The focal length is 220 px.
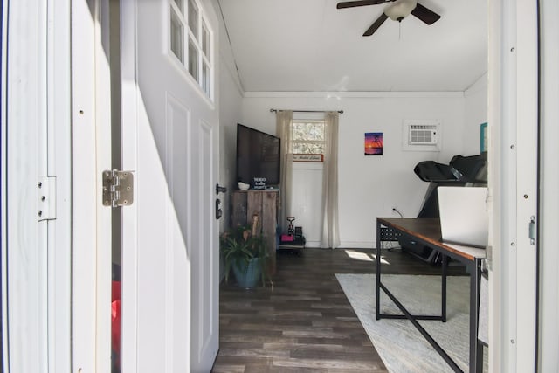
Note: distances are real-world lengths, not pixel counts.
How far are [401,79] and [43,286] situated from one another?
430cm

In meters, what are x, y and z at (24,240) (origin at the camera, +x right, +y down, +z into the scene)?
(-0.49, 0.10, 0.42)

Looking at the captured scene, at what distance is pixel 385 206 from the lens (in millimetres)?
3805

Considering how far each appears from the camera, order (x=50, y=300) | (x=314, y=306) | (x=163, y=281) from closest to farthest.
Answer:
(x=50, y=300) → (x=163, y=281) → (x=314, y=306)

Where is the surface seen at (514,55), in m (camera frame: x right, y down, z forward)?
(0.61, -0.34, 0.56)

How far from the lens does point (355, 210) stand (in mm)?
3799

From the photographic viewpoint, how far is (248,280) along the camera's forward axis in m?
2.25

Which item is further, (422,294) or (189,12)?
(422,294)

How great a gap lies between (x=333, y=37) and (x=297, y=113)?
1365 millimetres

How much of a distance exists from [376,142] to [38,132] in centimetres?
404

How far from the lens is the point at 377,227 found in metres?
1.82

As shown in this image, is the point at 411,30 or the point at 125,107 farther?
the point at 411,30

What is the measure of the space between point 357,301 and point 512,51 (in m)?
2.03

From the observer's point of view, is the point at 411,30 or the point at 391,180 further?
the point at 391,180

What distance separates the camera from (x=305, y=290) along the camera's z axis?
2223 millimetres

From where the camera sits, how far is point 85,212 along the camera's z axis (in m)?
0.53

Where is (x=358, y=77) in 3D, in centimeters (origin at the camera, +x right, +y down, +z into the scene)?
(123, -169, 335)

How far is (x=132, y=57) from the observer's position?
62 centimetres

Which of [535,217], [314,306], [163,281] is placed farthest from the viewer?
[314,306]

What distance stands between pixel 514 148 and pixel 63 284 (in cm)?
114

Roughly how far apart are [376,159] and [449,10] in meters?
2.07

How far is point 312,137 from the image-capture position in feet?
12.4

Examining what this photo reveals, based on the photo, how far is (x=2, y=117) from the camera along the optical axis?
15.7 inches
